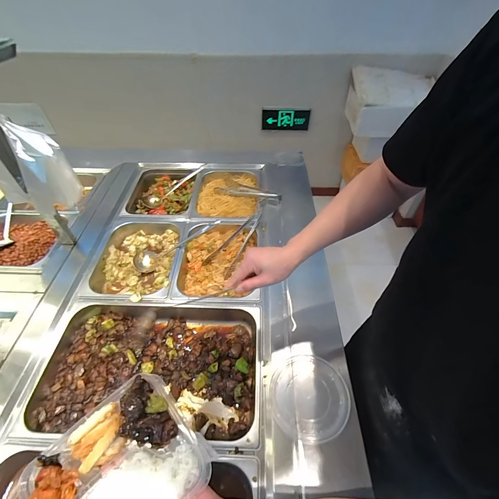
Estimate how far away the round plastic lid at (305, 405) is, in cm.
58.2
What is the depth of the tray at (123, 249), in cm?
82.8
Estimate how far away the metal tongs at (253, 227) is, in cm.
87.8
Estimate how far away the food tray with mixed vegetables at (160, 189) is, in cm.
102.0
